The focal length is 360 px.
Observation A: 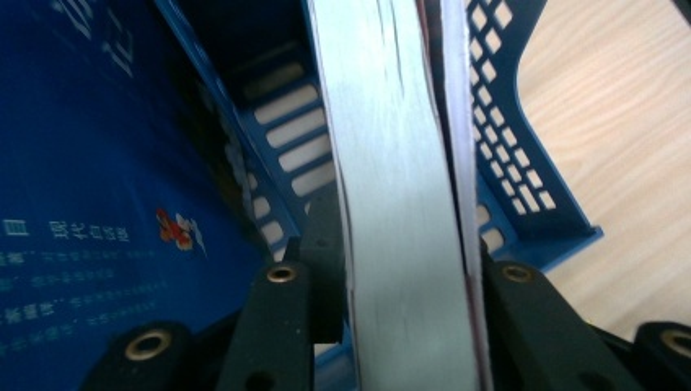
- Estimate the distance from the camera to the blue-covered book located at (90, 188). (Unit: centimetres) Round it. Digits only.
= 11
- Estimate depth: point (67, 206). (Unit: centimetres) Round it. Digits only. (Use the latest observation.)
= 10
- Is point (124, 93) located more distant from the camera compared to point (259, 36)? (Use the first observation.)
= No
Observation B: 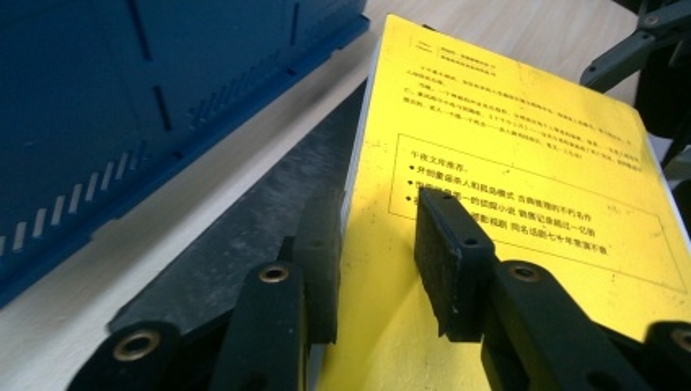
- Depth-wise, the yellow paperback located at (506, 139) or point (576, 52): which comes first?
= yellow paperback located at (506, 139)
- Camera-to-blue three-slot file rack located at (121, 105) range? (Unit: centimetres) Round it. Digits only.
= 12
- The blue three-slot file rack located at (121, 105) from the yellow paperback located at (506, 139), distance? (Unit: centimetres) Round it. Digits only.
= 14
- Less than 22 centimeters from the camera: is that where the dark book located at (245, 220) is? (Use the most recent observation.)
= Yes
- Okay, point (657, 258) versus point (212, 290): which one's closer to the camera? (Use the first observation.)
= point (212, 290)
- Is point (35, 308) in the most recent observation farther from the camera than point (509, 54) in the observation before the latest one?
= No
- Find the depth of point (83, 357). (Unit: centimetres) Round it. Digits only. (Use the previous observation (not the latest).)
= 8
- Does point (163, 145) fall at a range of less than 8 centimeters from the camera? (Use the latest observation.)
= No
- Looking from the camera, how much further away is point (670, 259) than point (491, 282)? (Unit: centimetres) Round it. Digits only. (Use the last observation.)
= 6
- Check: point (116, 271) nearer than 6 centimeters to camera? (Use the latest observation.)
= No
